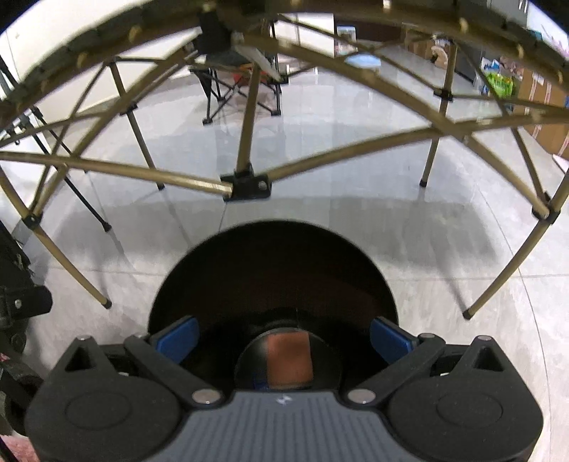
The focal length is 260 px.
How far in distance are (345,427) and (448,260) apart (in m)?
0.618

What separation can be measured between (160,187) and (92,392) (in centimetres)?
83.4

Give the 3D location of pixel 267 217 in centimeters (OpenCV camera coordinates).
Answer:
(-4.6, -9.8, 65.1)

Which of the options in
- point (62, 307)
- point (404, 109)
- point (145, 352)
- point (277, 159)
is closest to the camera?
point (145, 352)

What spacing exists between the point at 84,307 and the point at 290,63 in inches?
68.07

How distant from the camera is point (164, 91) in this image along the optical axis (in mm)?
1533

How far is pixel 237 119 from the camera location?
1.022m

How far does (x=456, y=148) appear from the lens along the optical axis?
32.95 inches

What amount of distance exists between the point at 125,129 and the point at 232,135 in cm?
79.3

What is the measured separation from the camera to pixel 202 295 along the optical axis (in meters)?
0.285

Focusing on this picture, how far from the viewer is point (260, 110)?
1.065m

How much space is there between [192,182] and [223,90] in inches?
52.78

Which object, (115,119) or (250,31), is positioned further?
(115,119)

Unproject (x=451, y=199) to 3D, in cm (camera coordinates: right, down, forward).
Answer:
(49.0, -17.1, 65.9)

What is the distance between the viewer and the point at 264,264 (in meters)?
0.309

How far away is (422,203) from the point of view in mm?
652

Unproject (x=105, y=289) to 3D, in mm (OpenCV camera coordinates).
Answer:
(-458, 83, 553)

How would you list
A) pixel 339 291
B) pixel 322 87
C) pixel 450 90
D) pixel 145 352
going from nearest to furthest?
pixel 145 352
pixel 339 291
pixel 450 90
pixel 322 87

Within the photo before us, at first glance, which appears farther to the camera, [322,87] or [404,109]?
[322,87]

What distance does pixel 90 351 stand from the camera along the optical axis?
6.6cm

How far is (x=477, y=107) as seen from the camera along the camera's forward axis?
47.47 inches

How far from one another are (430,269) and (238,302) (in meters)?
0.433

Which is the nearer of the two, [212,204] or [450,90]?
[450,90]
